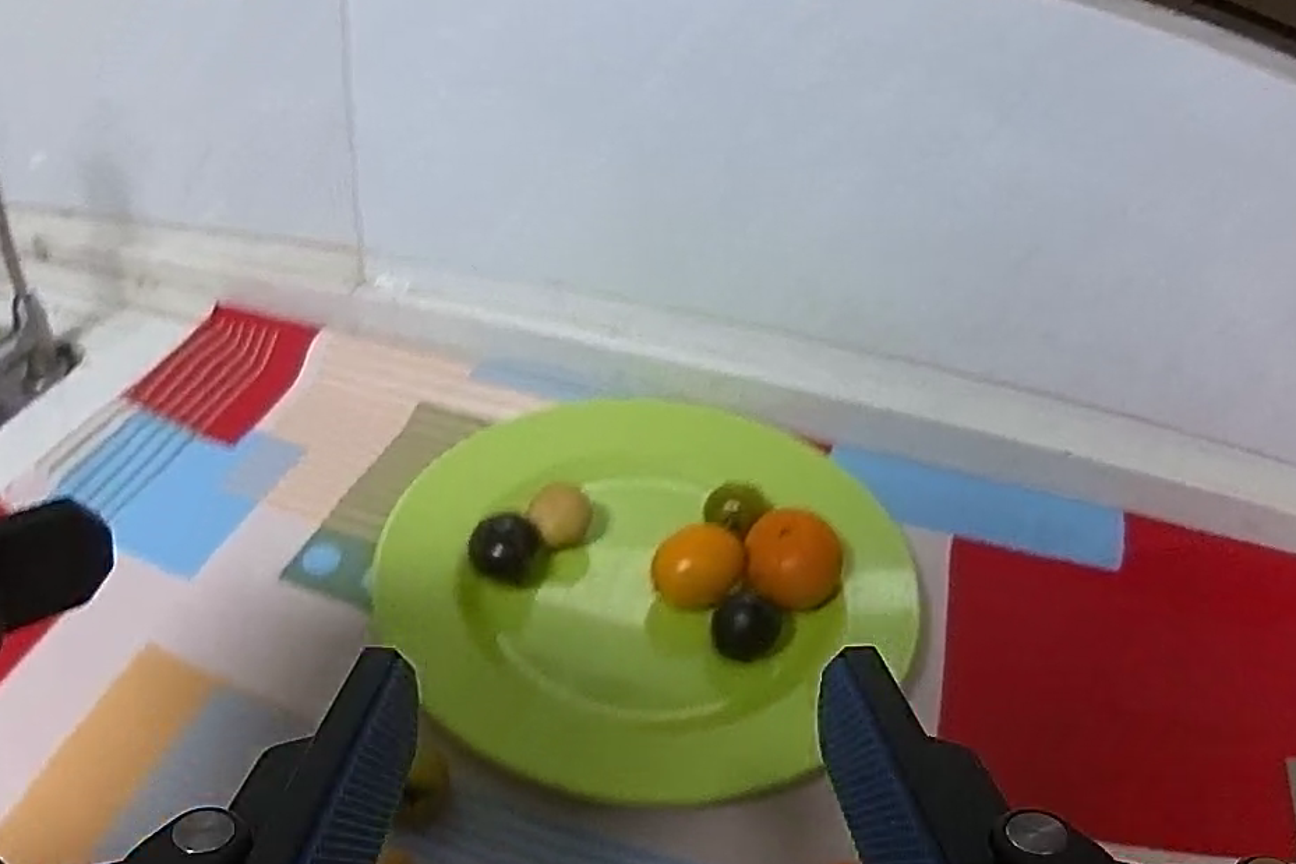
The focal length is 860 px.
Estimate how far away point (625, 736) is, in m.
0.284
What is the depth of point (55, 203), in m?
0.527
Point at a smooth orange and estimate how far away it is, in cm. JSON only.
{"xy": [795, 559], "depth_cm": 32.4}
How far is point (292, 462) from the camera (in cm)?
40.6
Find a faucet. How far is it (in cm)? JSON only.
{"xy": [28, 351], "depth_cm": 46.3}
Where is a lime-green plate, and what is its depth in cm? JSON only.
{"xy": [601, 691], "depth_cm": 30.6}
